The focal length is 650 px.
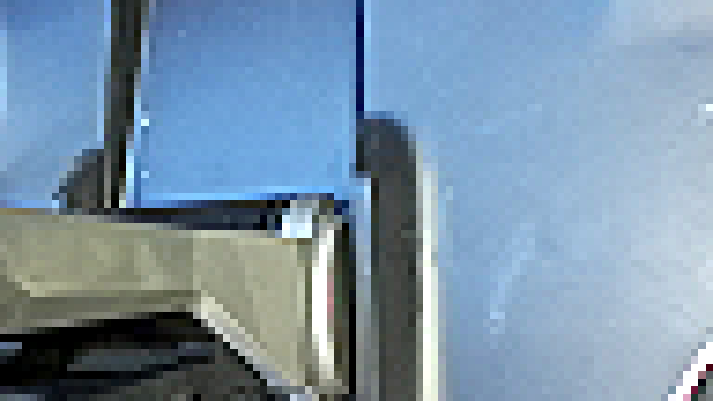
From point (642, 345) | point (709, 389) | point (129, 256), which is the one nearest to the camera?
point (129, 256)

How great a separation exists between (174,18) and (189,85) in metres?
0.063

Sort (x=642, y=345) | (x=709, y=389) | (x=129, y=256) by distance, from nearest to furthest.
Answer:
(x=129, y=256) → (x=642, y=345) → (x=709, y=389)

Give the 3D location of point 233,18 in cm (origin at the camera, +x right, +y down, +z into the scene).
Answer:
(-9.5, -13.9, 50.5)

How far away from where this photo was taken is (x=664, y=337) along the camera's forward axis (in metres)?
0.373

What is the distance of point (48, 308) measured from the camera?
0.529 feet

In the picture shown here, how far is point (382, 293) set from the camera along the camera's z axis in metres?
0.398

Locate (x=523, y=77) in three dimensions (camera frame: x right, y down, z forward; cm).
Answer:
(9.7, -7.2, 41.9)

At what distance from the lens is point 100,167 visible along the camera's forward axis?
1.512 feet

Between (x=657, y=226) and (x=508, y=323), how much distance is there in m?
0.094

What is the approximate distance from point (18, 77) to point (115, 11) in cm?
9.5

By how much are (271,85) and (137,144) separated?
0.112 meters

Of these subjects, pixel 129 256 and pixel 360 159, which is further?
pixel 360 159

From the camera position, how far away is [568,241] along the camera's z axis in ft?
1.291

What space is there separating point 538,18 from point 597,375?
0.211m

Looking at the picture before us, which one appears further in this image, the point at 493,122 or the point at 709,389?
the point at 709,389

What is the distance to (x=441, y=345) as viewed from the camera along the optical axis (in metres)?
0.391

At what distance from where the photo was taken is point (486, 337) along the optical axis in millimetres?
388

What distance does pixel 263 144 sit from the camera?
469mm

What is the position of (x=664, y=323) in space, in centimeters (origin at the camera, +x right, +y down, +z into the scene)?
(16.2, 6.7, 37.5)

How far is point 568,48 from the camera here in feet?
1.372

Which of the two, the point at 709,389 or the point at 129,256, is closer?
the point at 129,256

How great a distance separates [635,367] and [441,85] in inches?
7.70
